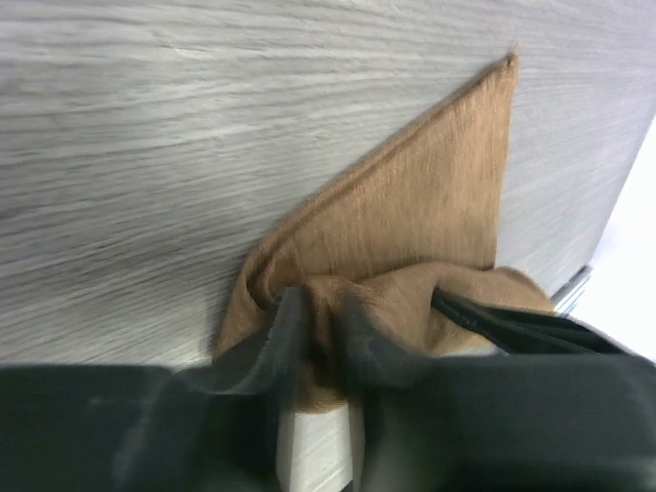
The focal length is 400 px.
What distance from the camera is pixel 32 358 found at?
0.340 ft

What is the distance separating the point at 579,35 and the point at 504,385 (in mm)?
325

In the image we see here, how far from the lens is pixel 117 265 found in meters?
0.110

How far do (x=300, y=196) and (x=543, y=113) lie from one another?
222 mm

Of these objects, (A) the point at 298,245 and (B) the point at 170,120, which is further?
(A) the point at 298,245

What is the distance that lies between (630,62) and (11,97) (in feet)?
1.613

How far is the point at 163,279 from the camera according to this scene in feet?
0.400

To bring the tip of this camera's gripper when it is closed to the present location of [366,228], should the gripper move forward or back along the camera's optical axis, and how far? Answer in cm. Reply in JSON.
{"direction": "forward", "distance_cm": 3.1}

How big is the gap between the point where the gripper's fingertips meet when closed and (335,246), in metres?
0.028

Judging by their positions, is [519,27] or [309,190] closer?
[309,190]

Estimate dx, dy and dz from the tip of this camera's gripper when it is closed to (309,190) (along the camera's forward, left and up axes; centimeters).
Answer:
(0.1, 0.4, 4.0)

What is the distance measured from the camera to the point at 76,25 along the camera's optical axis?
8.4 cm

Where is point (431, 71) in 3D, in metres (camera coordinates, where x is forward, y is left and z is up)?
(0.173, -0.044, 0.077)

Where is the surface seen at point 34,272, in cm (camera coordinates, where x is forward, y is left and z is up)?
(9.6, 7.1, -0.6)

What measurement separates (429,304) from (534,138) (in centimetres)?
16.5

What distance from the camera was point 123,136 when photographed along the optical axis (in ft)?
0.323

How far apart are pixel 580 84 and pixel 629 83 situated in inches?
6.34

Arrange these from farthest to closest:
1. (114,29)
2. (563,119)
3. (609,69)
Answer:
(609,69), (563,119), (114,29)

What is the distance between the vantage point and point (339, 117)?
146 millimetres

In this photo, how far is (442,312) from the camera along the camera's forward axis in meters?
0.205

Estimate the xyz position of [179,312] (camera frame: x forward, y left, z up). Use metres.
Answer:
(0.130, 0.048, -0.021)

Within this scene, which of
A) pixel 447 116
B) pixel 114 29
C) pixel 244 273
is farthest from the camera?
pixel 447 116

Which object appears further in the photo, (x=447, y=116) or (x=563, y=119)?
(x=563, y=119)

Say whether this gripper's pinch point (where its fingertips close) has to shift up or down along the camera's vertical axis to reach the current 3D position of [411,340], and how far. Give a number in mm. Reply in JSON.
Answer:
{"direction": "down", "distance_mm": 25}

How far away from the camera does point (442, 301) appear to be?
205 mm

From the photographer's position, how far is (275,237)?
146mm
